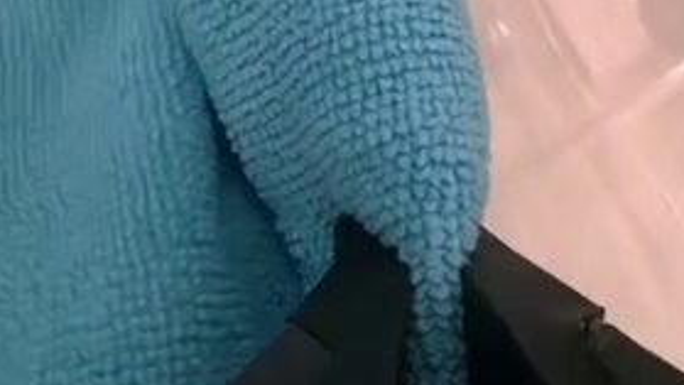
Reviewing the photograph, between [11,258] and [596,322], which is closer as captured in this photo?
[596,322]

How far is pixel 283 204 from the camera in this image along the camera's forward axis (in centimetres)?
10.7

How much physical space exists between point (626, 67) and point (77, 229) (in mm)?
125

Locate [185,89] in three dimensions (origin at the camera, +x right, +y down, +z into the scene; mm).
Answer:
(-23, -15, 115)

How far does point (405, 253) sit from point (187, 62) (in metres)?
0.047

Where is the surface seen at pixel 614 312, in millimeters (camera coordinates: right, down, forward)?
(53, 23, 155)

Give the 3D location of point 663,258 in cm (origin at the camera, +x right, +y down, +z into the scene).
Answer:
(6.6, 1.3, 16.4)

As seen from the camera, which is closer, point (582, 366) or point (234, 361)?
point (582, 366)

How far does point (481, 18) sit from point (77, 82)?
8.4cm

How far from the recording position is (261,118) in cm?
10.6

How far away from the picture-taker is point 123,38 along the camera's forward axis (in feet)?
0.389

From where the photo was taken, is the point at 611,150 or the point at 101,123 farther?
the point at 611,150

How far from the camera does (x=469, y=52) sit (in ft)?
0.340

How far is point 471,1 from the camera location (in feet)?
0.533

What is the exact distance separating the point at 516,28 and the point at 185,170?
0.086 metres

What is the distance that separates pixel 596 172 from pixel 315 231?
82 millimetres

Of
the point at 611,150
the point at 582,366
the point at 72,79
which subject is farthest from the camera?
the point at 611,150

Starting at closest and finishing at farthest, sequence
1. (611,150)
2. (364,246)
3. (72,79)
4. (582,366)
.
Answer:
(582,366) < (364,246) < (72,79) < (611,150)

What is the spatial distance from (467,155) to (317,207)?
0.020 m

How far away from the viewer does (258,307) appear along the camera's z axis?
111 millimetres

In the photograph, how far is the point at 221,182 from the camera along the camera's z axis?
0.374 feet

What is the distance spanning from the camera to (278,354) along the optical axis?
6.9cm

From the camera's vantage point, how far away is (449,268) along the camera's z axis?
92 mm
